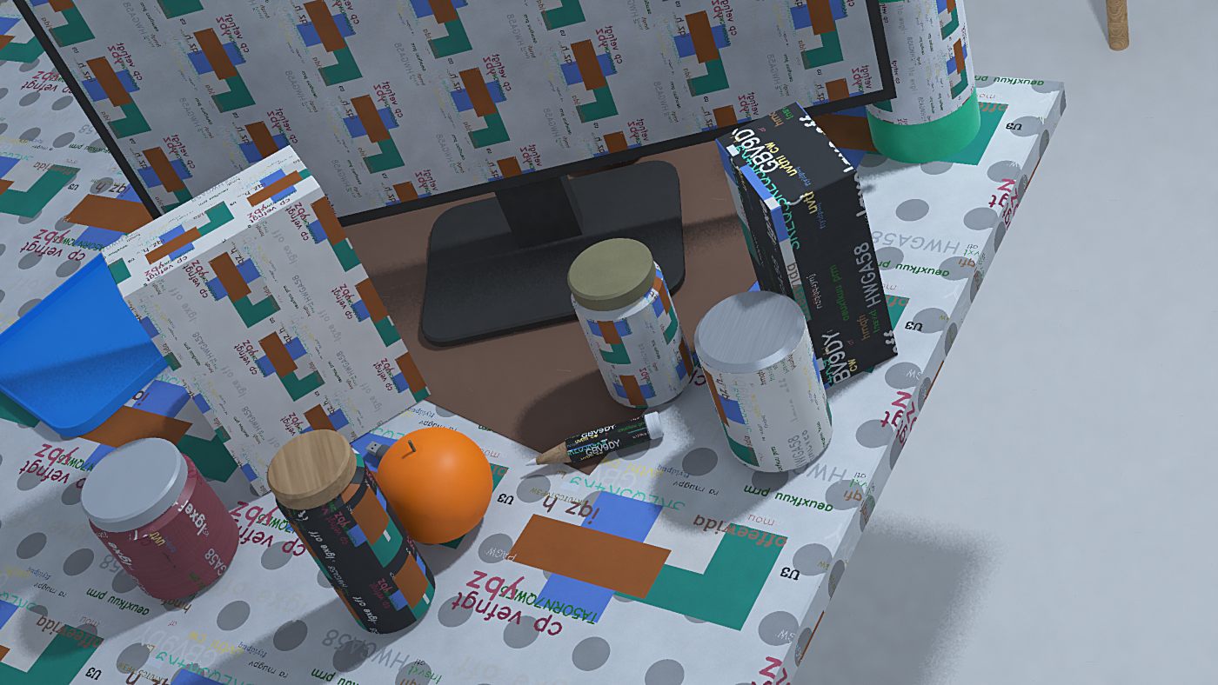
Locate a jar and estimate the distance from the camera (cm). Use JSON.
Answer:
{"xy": [351, 530], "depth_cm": 99.0}

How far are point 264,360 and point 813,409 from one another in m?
0.40

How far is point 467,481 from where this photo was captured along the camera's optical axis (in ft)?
3.51

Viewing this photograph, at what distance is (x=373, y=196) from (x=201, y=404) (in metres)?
0.23

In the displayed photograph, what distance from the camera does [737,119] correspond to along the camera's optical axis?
119.8 cm

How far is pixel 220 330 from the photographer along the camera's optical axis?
110.0 cm

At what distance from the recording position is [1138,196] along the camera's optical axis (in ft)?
6.75

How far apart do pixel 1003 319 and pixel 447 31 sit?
1.05 metres

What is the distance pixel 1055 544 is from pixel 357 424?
2.864 ft

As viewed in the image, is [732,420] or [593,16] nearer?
[732,420]

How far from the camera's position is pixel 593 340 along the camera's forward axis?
3.624 feet

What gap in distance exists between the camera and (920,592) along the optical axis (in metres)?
1.73

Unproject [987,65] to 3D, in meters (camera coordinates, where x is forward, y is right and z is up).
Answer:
(2.334, 0.563, 0.413)

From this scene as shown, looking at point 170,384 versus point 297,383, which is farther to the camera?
point 170,384

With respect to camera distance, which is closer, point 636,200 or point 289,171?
point 289,171

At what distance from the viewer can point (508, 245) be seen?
130.9 centimetres

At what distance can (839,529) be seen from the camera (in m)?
1.02

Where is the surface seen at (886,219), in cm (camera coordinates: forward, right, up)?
(121.7, 21.6, 9.6)

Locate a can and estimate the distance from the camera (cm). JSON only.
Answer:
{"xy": [765, 381], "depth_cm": 100.3}
